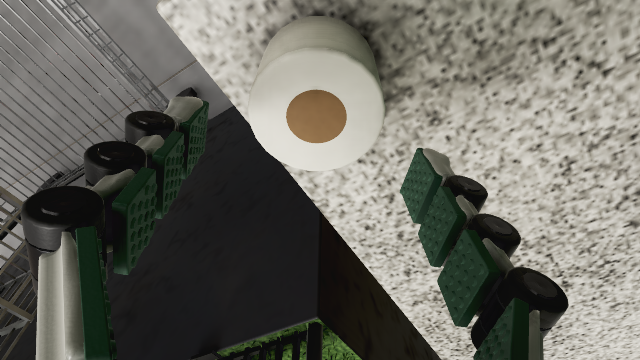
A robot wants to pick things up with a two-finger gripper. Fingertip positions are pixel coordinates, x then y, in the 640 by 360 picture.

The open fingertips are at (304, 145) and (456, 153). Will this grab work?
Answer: No

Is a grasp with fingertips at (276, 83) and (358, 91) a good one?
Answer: No

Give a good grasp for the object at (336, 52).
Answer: [[237, 83], [398, 92]]

